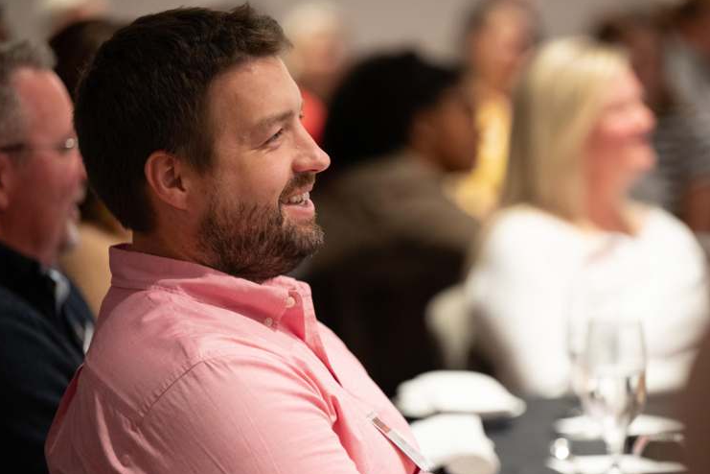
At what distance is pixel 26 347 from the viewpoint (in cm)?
328

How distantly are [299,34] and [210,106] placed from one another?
11.8 m

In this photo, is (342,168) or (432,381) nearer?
(432,381)

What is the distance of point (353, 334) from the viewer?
6.49 meters

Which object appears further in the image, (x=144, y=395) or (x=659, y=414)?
(x=659, y=414)

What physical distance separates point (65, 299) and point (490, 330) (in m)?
1.80

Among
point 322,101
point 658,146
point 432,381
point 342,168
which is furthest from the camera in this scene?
point 322,101

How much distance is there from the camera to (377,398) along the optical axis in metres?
2.77

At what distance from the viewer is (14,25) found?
12.9m

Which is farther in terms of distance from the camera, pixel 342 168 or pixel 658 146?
pixel 658 146

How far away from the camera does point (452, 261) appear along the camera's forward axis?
6.77m

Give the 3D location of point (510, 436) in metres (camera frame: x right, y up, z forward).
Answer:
(0.26, -0.33, 3.53)

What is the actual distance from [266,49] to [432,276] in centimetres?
416

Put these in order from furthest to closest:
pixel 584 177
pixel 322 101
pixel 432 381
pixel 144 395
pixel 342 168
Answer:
1. pixel 322 101
2. pixel 342 168
3. pixel 584 177
4. pixel 432 381
5. pixel 144 395

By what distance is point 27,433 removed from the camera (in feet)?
10.4

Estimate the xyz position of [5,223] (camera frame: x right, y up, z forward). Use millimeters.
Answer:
(-626, 25, 3762)

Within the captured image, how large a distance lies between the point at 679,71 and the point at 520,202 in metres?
6.74

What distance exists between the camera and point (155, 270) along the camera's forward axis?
2520mm

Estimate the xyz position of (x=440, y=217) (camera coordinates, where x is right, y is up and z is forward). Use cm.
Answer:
(28, 7, 701)

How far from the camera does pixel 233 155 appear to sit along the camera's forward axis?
2532 millimetres

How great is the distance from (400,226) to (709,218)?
3139 millimetres

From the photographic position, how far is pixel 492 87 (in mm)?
11721

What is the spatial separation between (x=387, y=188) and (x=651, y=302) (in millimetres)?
2022
